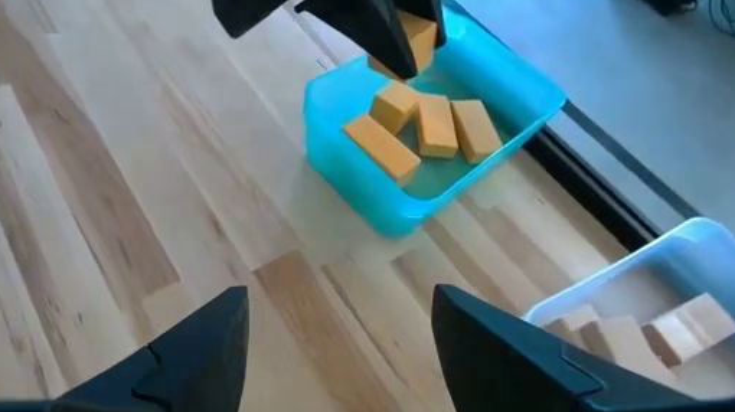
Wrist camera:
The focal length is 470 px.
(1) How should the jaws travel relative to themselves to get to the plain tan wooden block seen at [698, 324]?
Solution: right 25.9cm; down 11.9cm; forward 17.5cm
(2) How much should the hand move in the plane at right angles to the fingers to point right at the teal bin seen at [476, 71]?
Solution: right 14.9cm; up 3.7cm
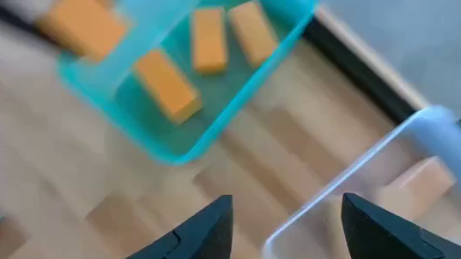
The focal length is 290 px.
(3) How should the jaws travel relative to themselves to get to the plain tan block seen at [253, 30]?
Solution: left 2.2cm; up 7.4cm; forward 20.7cm
